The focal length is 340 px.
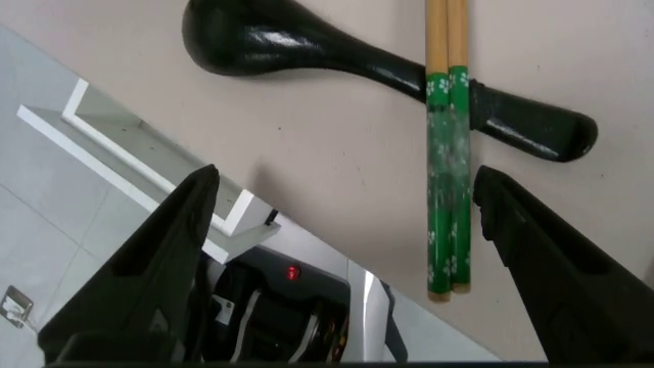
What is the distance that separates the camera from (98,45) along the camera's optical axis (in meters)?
0.157

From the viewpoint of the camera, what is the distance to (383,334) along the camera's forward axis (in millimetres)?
711

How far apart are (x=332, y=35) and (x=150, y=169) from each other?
1.456ft

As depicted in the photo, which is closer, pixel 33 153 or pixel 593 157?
pixel 593 157

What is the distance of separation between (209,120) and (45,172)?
1.362 meters

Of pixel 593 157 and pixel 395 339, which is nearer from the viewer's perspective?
pixel 593 157

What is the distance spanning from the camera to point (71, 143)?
1.486 ft

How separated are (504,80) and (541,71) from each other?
0.014m

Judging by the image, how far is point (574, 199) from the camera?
122 mm

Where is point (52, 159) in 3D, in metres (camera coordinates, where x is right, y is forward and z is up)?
(-0.938, 1.136, 0.086)

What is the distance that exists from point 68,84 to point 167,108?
4.101 feet

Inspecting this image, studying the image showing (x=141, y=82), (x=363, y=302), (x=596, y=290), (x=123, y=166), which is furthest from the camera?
(x=363, y=302)

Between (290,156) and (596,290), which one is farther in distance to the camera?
(290,156)

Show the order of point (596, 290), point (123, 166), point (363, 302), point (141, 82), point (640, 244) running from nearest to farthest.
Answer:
point (596, 290) < point (640, 244) < point (141, 82) < point (123, 166) < point (363, 302)

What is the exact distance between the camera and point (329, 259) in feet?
2.327

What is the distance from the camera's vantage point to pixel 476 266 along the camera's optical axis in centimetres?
12.9

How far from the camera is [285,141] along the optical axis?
0.141 meters

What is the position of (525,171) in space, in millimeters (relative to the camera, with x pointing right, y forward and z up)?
(77, 125, 5)

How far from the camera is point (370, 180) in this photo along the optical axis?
0.135 meters

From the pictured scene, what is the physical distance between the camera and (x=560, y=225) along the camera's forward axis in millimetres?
86

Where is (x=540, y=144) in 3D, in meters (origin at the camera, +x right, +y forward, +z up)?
(0.078, 0.118, 0.014)

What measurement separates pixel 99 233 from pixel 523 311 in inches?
51.26

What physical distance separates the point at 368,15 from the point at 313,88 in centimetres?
3.7
